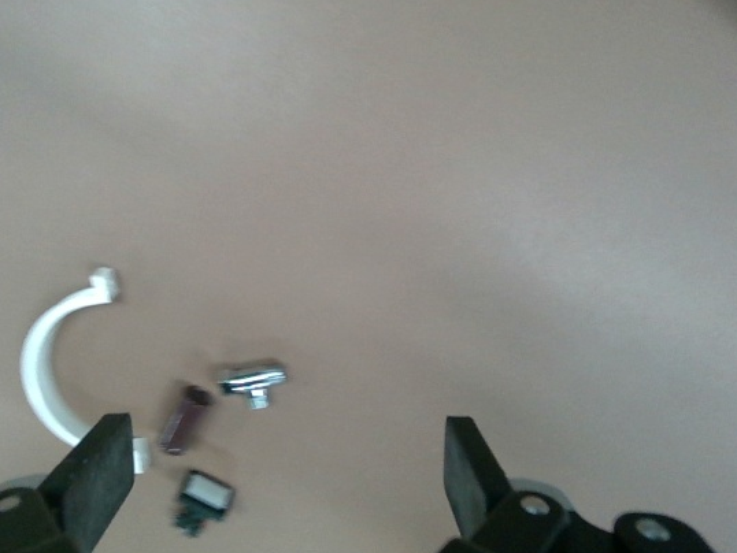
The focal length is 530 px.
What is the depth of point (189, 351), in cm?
50.3
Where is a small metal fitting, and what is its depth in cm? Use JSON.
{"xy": [250, 379], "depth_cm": 48.8}
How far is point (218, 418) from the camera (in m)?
0.516
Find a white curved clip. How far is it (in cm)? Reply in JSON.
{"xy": [51, 409], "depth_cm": 50.2}
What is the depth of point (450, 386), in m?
0.505
